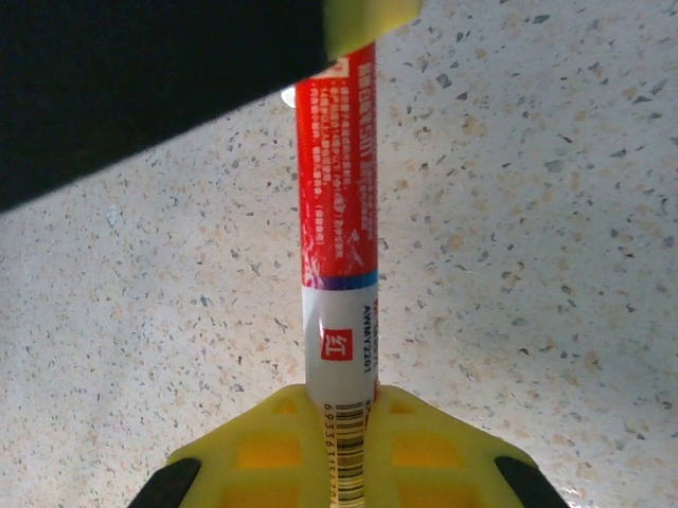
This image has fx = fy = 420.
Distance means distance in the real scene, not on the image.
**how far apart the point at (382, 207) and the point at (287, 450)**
approximately 8.4 cm

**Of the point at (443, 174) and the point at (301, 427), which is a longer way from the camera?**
the point at (443, 174)

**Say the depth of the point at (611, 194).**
approximately 10.3 cm

